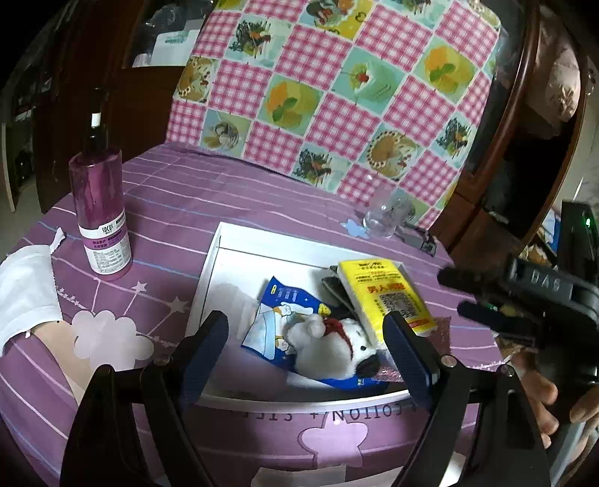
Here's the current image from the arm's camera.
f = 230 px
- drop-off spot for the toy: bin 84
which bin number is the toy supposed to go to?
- the toy should go to bin 84.
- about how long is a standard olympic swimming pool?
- 50 metres
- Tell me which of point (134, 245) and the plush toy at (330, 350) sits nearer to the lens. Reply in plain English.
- That would be the plush toy at (330, 350).
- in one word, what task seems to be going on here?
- grasping
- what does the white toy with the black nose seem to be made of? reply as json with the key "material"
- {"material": "plush fabric"}
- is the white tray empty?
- no, it has things in it
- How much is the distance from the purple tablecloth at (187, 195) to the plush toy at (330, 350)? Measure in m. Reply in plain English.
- It's about 0.339 m.
